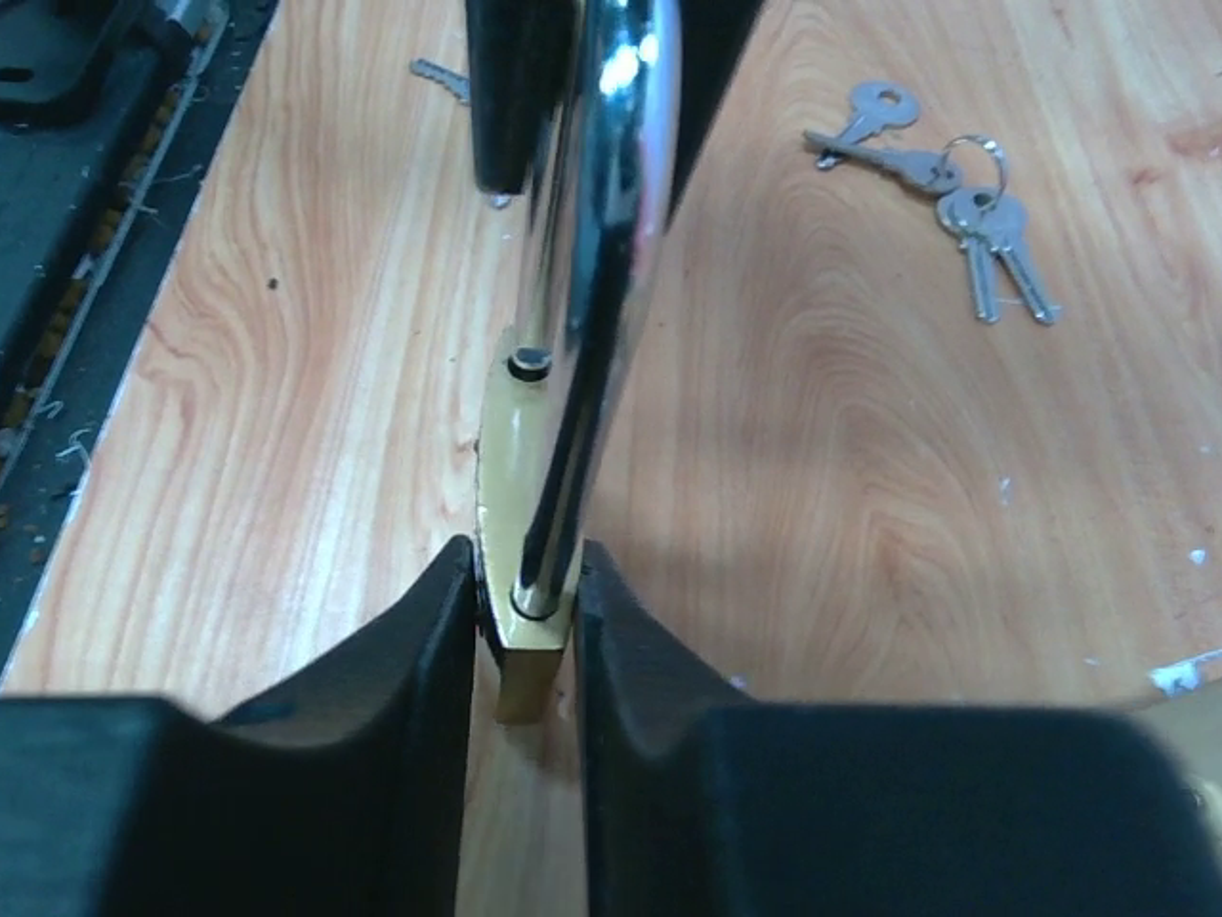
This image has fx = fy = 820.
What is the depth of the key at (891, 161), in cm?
21.9
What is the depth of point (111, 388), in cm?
20.4
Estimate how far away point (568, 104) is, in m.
0.075
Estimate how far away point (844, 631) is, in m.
0.160
